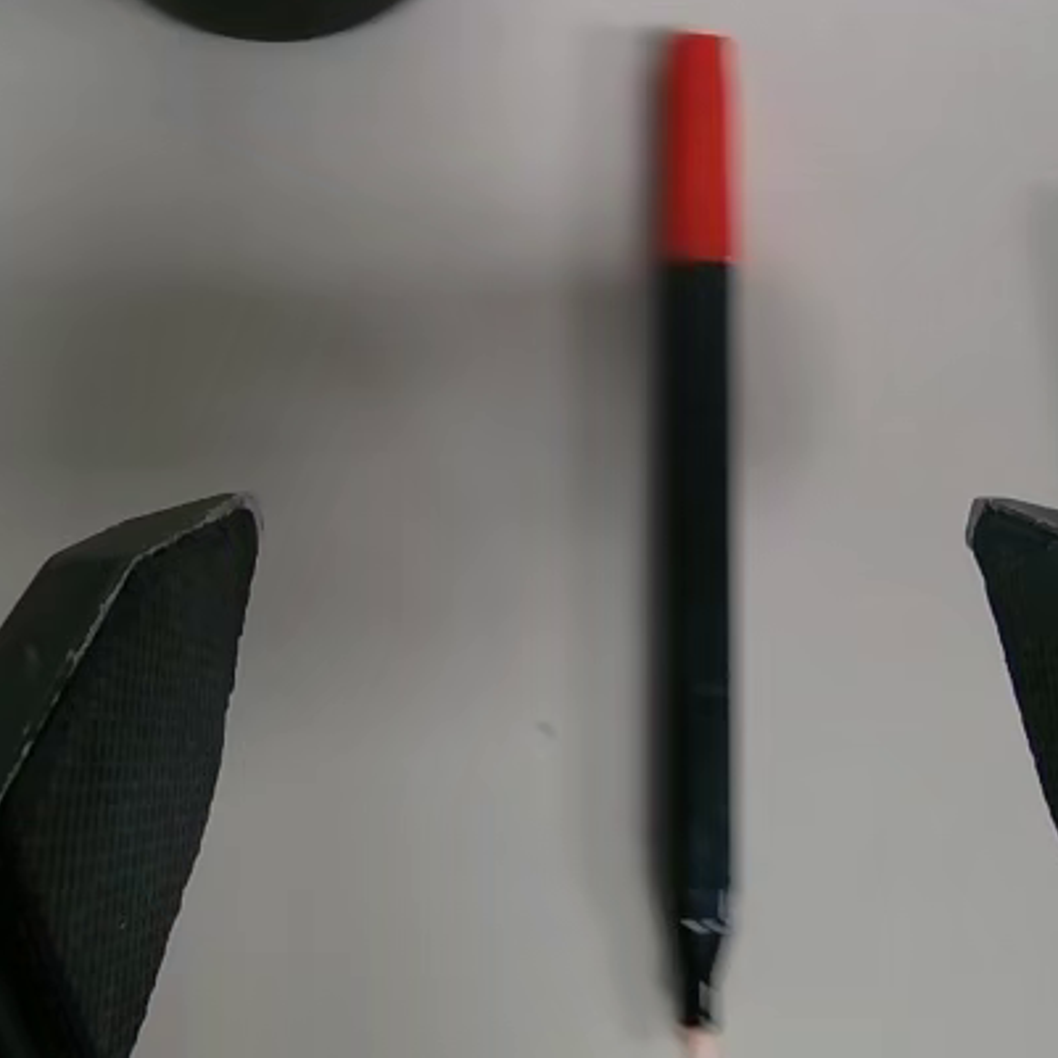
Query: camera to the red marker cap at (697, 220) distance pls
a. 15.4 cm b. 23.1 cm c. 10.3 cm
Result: a.
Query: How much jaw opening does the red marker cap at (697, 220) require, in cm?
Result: 1.0 cm
